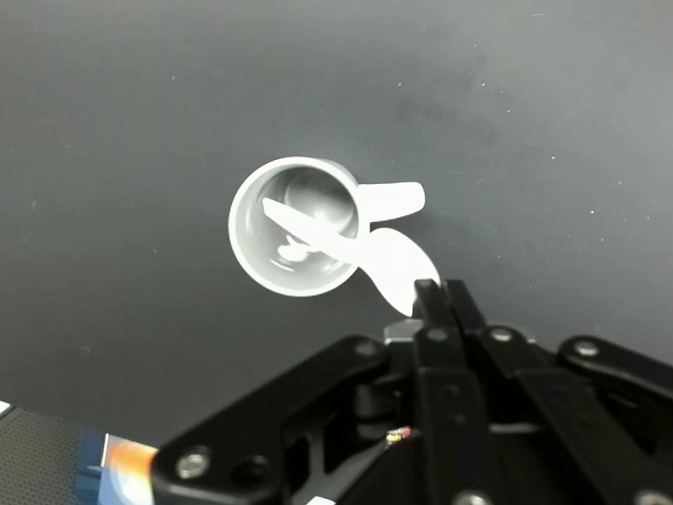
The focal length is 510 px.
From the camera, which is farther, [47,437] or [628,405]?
[47,437]

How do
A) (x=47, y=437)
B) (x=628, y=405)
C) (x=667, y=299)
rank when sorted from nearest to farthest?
1. (x=628, y=405)
2. (x=667, y=299)
3. (x=47, y=437)

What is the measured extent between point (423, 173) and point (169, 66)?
22.4 cm

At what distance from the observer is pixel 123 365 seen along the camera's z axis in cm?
48.6

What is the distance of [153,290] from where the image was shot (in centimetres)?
46.6

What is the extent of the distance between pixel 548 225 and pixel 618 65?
133mm

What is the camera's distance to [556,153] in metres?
0.412

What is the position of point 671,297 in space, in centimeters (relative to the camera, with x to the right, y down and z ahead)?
(28.7, 3.9, 43.3)

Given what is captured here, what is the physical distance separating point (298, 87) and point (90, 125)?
0.584 ft

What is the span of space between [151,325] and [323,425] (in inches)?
15.94

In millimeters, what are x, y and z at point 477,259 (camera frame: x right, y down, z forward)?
(120, 6, 437)

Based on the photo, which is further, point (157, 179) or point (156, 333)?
point (156, 333)

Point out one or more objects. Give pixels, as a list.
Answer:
- mug [256, 246]
- spoon [392, 262]

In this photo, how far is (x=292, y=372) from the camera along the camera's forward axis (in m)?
0.111

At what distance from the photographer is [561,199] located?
1.379ft

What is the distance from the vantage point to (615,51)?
15.40 inches

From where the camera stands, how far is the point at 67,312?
0.478m

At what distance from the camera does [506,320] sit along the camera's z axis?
44.8 cm
